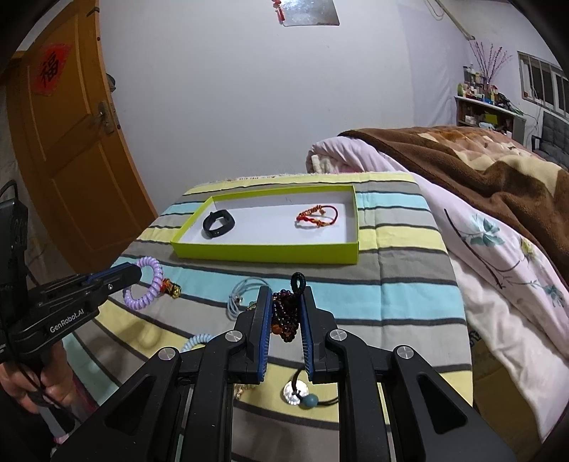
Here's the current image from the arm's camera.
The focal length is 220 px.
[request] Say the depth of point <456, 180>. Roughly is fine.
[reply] I'd estimate 45 centimeters.
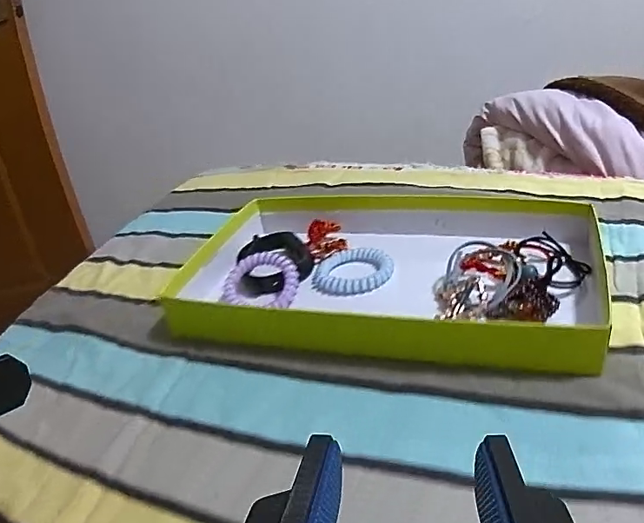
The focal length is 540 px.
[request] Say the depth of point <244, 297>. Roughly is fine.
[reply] I'd estimate 38 centimeters.
